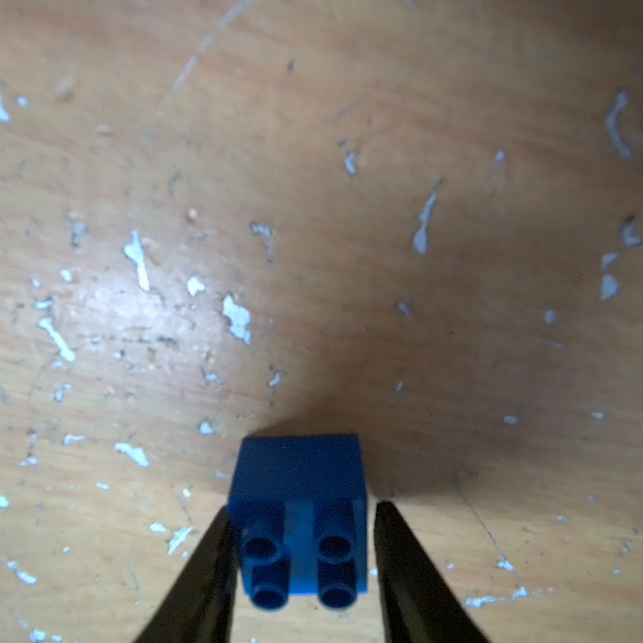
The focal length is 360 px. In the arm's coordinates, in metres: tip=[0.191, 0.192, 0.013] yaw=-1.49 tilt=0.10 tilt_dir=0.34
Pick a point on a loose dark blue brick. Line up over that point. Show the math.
Loose dark blue brick: pixel (299, 501)
Going straight down, the gripper lands at: (298, 525)
Offset right in the image ≈ 0.000 m
Offset up in the image ≈ 0.018 m
Image right, in the arm's axes = (cos(yaw), sin(yaw)) = (cos(-1.49), sin(-1.49)) = (0.081, -0.997)
Image up, in the arm's axes = (-sin(yaw), cos(yaw)) = (0.997, 0.081)
Move = offset right × image right + offset up × image up = 0.000 × (0.081, -0.997) + 0.018 × (0.997, 0.081) = (0.018, 0.001) m
Goal = tip + move = (0.191, 0.192) + (0.018, 0.001) = (0.209, 0.193) m
Distance to move = √(0.018² + 0.001²) = 0.018 m
Already lined up (within 0.02 m)? 0.018 < 0.02, so yes
